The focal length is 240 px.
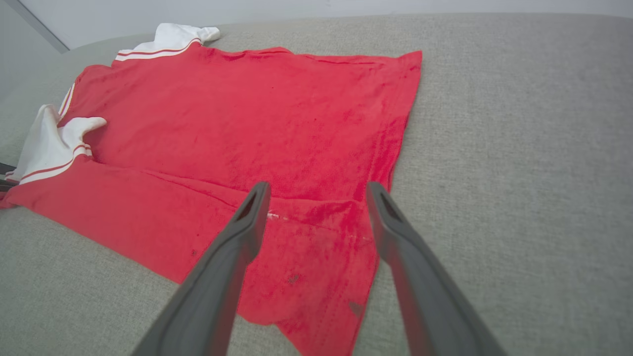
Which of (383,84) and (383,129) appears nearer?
(383,129)

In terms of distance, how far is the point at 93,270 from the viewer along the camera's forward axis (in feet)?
0.618

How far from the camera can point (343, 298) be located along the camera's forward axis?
0.139 m

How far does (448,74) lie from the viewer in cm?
21.8

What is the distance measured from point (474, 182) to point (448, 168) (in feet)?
0.060

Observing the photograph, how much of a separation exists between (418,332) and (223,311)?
0.050 m

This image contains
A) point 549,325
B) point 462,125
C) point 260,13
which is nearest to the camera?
point 549,325

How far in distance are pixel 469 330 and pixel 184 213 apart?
0.190 meters

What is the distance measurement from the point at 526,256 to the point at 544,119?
0.368ft

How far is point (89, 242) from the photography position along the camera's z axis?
0.202m

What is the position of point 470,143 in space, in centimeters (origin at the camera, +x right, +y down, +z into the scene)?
(11.6, -2.4, 17.7)

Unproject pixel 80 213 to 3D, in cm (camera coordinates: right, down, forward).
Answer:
(-21.3, 3.5, 21.2)

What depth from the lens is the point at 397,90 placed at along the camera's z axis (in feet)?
0.692

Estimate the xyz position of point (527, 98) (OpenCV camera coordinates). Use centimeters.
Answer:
(17.4, -6.3, 19.0)

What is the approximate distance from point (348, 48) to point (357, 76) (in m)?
0.061

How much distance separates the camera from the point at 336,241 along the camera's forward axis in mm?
155

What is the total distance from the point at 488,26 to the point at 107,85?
18.94 inches

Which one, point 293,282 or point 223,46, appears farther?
point 223,46

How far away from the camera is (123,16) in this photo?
66.1cm

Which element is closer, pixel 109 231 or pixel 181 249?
pixel 181 249

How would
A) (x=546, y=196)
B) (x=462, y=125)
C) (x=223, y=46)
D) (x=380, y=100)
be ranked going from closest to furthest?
1. (x=546, y=196)
2. (x=462, y=125)
3. (x=380, y=100)
4. (x=223, y=46)

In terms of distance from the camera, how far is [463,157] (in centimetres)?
17.3

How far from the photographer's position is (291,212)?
16.7 cm
